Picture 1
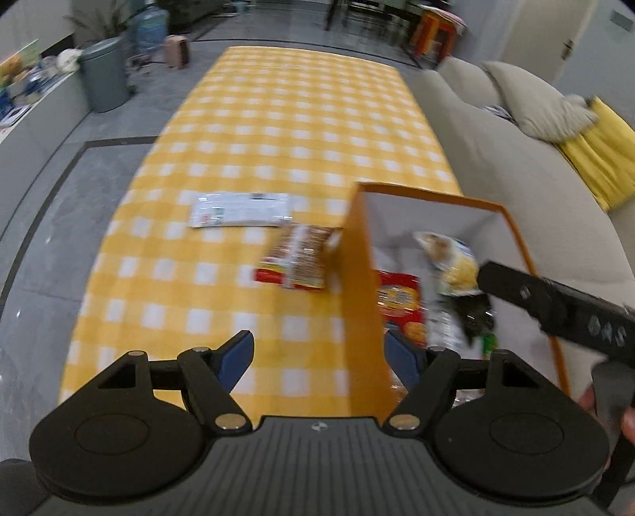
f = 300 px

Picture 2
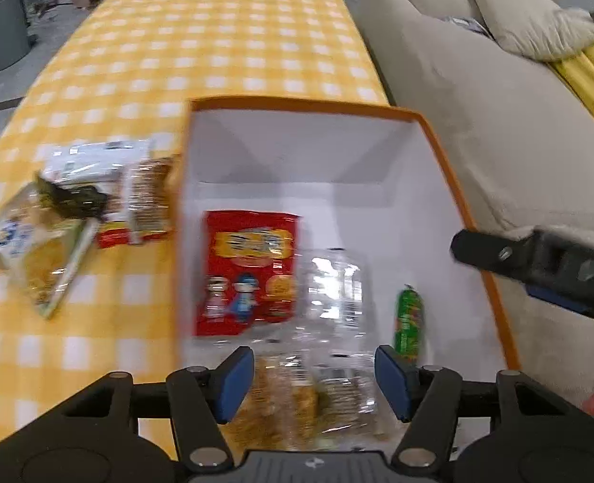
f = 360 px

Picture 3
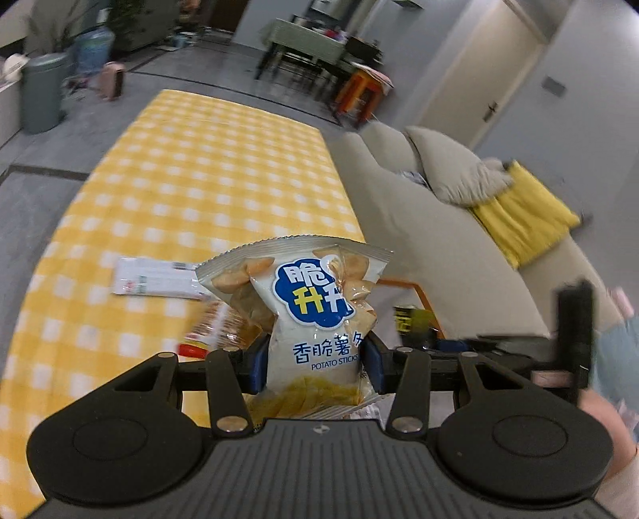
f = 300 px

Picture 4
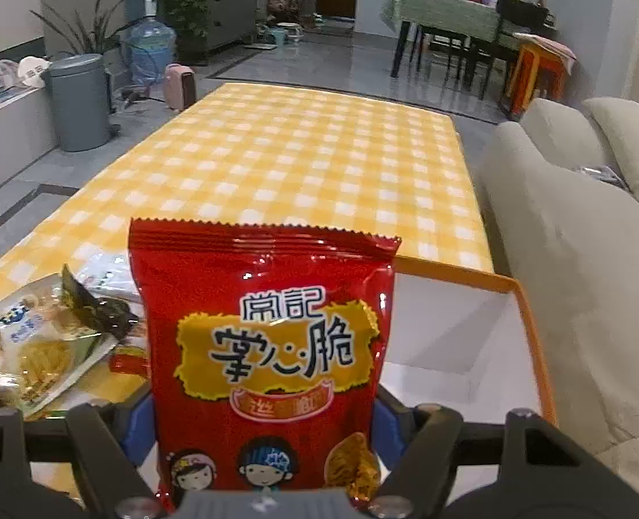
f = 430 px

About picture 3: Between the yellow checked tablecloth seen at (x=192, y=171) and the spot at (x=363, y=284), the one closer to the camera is the spot at (x=363, y=284).
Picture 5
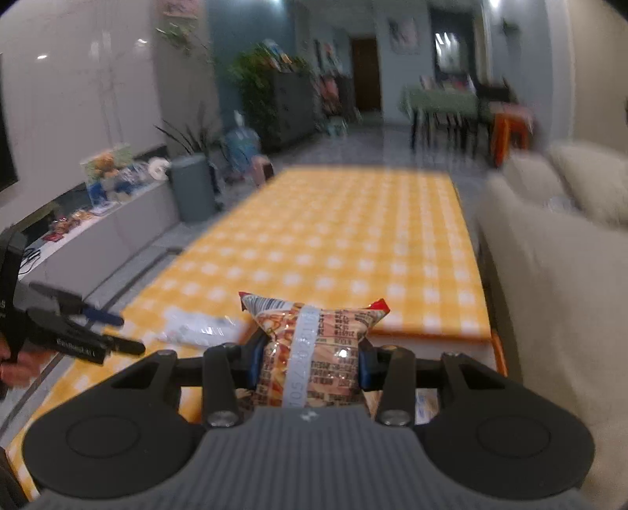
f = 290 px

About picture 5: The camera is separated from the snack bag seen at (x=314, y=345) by 10.5 cm.
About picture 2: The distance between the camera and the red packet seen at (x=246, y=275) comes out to 29.6 cm.
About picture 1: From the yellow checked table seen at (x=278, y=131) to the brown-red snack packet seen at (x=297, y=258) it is 31.5 cm.
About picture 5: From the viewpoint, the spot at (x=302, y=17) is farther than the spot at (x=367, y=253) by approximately 307.7 cm.
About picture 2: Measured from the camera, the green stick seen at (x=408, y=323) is 30.2 cm away.
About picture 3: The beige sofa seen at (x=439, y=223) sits 92.4 cm from the camera.
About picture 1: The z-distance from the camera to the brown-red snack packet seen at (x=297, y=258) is 33.2 cm.
